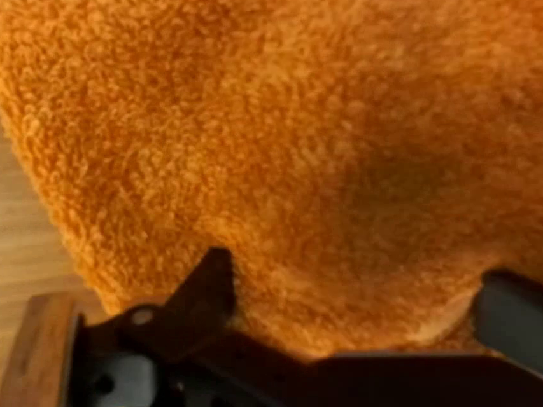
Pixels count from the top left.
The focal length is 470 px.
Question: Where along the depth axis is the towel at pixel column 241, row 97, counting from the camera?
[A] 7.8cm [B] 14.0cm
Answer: B

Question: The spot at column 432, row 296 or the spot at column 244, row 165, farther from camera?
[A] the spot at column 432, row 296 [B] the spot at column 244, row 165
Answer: B

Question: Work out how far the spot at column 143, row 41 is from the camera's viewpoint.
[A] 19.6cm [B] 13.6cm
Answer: B

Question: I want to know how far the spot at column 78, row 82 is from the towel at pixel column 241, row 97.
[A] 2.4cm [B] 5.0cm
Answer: B

